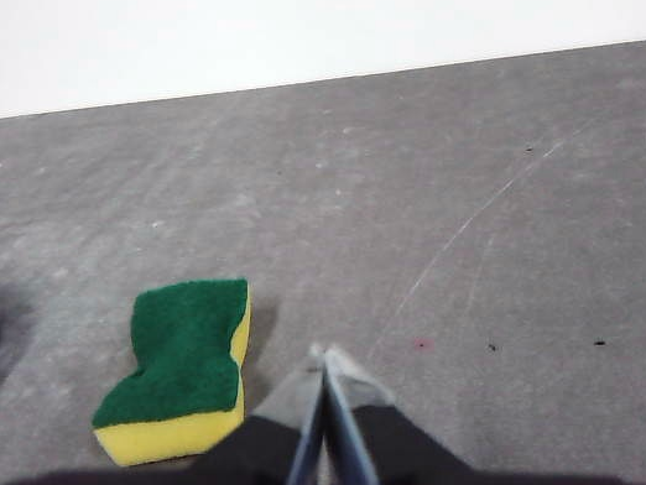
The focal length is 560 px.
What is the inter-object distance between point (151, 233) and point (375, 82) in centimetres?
38.4

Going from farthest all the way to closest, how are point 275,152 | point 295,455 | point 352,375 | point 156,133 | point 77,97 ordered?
point 77,97
point 156,133
point 275,152
point 352,375
point 295,455

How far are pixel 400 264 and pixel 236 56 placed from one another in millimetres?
494

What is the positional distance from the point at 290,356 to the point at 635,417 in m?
0.172

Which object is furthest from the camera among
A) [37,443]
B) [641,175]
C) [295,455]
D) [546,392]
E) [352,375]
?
[641,175]

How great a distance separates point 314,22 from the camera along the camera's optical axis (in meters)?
0.721

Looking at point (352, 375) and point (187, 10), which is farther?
point (187, 10)

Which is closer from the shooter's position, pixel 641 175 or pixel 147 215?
pixel 641 175

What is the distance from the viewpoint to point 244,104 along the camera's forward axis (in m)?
0.722

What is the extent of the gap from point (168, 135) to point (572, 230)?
1.545 ft

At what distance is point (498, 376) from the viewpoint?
27.9cm

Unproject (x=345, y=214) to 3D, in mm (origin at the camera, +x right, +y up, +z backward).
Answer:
(18, 22, -439)

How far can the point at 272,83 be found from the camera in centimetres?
77.1

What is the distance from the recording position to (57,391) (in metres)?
0.320

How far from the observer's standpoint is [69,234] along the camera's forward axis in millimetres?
484

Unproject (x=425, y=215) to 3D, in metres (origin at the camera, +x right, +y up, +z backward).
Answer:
(0.077, 0.020, -0.419)

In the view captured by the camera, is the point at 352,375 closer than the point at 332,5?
Yes

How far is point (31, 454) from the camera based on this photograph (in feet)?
0.927

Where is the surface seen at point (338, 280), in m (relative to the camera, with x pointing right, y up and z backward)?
(0.010, -0.025, -0.368)

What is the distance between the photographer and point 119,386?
277 mm

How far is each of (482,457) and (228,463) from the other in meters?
0.193

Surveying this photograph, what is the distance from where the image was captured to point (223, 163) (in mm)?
564

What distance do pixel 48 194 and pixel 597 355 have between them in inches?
20.24
